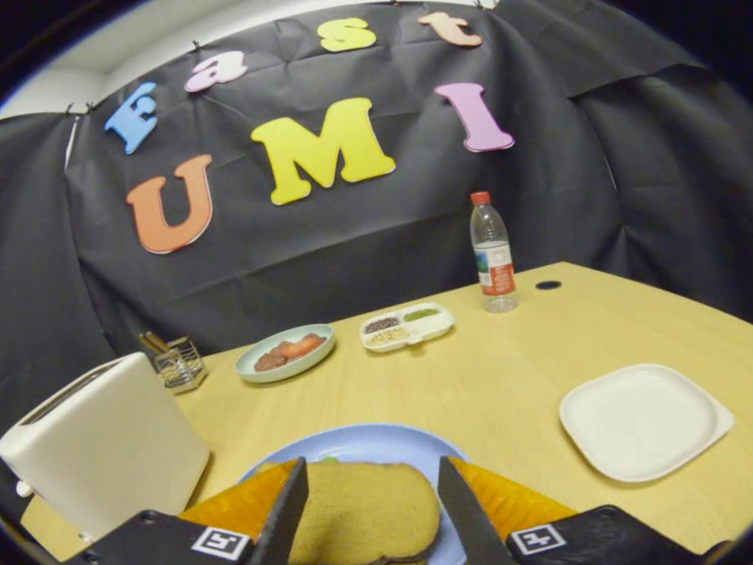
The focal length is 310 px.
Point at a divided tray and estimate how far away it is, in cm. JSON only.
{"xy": [407, 326], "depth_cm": 54.3}
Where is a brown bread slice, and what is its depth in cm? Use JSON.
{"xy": [361, 513], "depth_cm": 15.5}
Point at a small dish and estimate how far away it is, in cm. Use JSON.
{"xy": [285, 353], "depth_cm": 56.7}
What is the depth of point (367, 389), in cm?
39.9
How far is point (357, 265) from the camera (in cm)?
82.5
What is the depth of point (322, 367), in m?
0.503
